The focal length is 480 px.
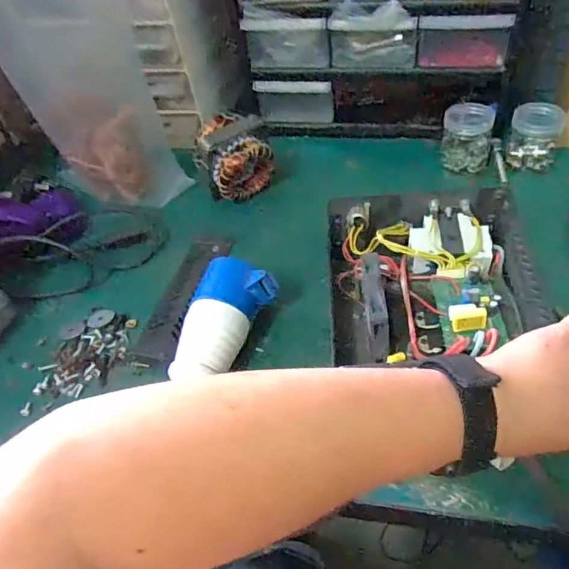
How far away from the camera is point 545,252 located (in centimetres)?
54.2

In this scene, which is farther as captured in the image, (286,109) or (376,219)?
(286,109)

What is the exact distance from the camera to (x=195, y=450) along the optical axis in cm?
18.1

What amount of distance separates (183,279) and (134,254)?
81mm

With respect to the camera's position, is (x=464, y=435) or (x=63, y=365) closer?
(x=464, y=435)

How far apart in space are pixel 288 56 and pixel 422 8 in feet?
0.60

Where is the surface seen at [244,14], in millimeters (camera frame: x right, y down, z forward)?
(-43, -330, 697)

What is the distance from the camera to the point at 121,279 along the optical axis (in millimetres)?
600

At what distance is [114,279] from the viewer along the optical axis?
1.967ft

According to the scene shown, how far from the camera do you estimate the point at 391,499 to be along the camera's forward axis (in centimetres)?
35.6

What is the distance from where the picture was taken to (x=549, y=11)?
0.61m

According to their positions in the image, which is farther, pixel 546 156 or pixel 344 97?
pixel 344 97

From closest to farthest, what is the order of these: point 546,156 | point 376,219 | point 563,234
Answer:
point 376,219 → point 563,234 → point 546,156

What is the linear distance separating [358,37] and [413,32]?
0.07 m

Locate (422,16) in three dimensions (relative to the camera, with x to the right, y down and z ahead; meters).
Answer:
(0.178, -0.321, 0.650)

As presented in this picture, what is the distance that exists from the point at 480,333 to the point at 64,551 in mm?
323

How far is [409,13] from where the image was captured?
2.137 ft

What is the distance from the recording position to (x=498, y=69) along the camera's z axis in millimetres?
666

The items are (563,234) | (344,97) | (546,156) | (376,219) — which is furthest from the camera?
(344,97)

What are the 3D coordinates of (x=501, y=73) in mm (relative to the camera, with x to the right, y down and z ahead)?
(292, -269, 665)

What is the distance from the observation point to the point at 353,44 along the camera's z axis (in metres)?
0.69

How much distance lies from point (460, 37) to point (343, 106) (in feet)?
0.60

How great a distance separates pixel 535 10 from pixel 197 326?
55.3 centimetres
